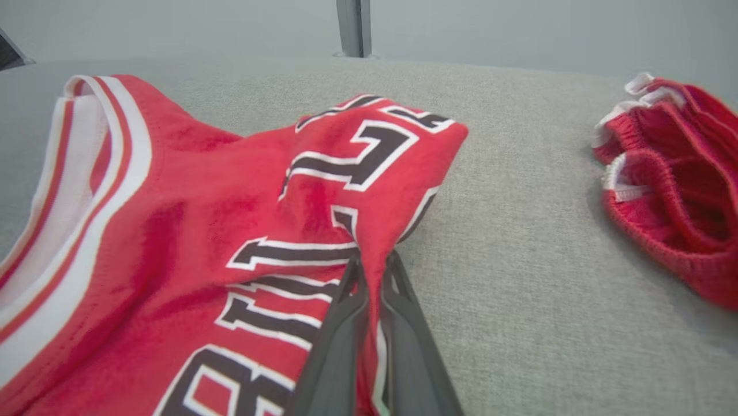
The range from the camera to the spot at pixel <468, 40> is 22.2 in.
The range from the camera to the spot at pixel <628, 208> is 6.3 in.
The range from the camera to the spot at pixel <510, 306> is 5.1 in.
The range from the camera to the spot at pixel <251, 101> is 10.0 in.
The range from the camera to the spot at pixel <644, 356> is 4.5 in.
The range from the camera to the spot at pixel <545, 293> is 5.2 in.
